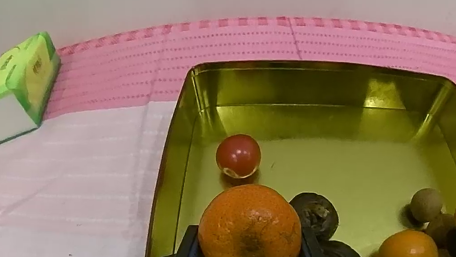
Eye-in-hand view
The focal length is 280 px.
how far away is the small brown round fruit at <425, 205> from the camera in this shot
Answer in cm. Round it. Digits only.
16

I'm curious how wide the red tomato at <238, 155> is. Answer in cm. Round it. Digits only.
3

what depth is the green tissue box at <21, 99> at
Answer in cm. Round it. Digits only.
22

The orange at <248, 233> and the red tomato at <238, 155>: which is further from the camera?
red tomato

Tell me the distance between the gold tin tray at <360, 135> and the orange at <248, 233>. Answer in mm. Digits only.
166

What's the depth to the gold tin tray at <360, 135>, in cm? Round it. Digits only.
22

